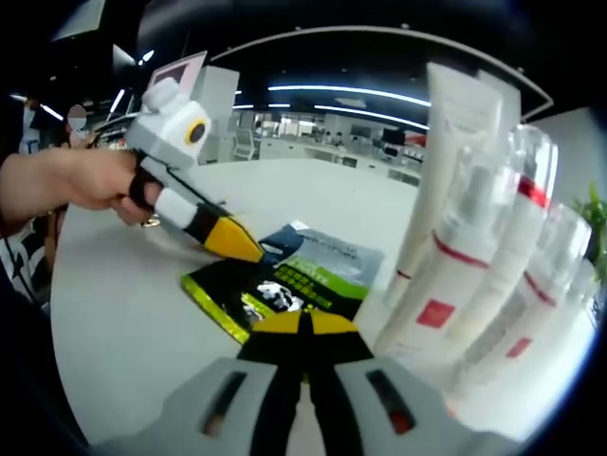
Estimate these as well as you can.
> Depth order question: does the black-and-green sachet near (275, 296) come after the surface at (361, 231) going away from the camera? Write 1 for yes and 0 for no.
0
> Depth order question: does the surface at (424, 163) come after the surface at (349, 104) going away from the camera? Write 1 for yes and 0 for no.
0
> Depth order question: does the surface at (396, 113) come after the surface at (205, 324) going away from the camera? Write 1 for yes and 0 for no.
1
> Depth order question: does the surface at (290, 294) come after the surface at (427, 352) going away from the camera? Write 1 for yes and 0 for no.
1
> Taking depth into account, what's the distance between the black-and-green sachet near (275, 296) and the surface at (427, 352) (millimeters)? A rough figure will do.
107 mm
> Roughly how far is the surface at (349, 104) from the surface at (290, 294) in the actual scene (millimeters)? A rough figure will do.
4979 mm
